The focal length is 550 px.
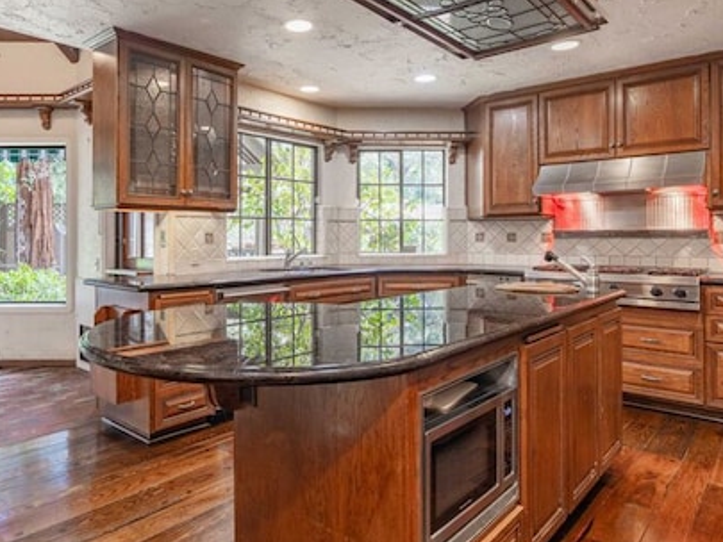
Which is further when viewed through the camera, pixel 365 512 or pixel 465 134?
pixel 465 134

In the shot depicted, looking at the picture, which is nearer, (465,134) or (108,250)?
(108,250)

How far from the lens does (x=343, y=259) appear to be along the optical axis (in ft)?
17.7

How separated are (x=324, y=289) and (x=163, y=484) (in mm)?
1955

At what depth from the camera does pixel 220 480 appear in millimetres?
2685

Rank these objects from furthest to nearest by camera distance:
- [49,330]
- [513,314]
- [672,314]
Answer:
[49,330]
[672,314]
[513,314]

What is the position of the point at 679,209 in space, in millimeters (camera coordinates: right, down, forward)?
(2290, -467, 4315)

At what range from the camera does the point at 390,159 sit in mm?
5471

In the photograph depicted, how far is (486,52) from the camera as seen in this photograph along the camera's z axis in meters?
2.58

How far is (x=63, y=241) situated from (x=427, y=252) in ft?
11.5

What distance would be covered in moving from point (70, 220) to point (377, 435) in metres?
4.49

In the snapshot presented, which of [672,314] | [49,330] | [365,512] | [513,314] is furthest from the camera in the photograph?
[49,330]

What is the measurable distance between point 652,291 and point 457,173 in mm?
2072

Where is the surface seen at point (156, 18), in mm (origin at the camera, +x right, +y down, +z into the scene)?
(-1169, -1437, 2913)

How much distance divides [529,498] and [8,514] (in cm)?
208

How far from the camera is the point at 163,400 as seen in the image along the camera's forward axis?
3102mm

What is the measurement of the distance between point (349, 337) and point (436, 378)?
26 cm

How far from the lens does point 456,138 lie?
523cm

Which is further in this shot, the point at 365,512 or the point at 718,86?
the point at 718,86

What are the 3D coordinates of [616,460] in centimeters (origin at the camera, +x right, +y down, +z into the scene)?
(130, 97, 313)

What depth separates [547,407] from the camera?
2060 millimetres

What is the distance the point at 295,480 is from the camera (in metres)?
1.59

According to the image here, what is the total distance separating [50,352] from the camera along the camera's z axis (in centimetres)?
483
